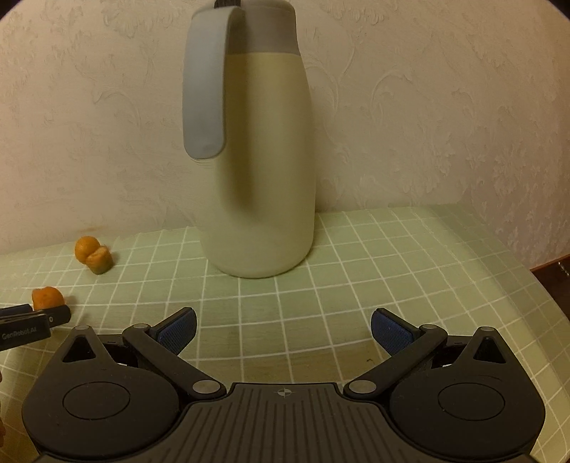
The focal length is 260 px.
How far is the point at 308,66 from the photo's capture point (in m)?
0.28

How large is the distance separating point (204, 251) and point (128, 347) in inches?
8.74

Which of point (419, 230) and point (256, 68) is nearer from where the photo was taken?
point (256, 68)

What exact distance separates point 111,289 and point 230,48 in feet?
0.91

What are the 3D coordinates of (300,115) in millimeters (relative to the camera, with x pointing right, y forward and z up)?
(14, 199, 106)

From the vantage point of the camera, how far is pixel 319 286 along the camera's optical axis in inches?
10.47

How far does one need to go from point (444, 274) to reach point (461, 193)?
0.25 metres

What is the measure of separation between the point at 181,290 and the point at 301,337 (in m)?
0.14

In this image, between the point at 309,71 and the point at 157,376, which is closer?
the point at 157,376

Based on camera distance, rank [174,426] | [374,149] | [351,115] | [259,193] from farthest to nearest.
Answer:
1. [374,149]
2. [351,115]
3. [259,193]
4. [174,426]

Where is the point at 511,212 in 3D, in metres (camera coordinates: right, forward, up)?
(0.547, 0.460, 0.080)

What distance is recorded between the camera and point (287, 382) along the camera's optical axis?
186mm

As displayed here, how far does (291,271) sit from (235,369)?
12.4cm

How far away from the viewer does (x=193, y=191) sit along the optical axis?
24.2cm

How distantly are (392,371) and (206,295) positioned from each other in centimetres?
22.5

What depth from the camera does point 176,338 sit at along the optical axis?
0.338ft

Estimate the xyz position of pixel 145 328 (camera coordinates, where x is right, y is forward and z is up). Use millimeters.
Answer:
(-52, 88, -31)

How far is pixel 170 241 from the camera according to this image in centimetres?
33.4

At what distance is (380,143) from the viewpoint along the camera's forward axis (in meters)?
0.35

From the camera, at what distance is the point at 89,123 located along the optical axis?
269 mm

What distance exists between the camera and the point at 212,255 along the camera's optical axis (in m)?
0.28

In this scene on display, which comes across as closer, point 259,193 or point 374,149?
point 259,193

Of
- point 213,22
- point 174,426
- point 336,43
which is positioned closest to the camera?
point 174,426
